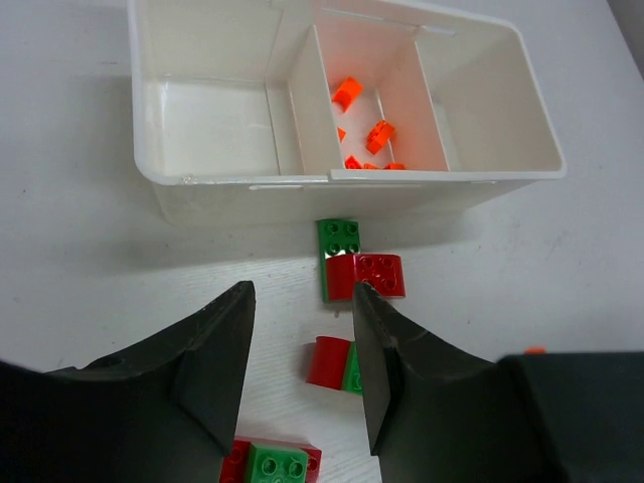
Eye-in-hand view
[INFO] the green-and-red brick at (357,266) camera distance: 282 mm
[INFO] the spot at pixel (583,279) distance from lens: 407 mm
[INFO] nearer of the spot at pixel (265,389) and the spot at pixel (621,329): the spot at pixel (265,389)
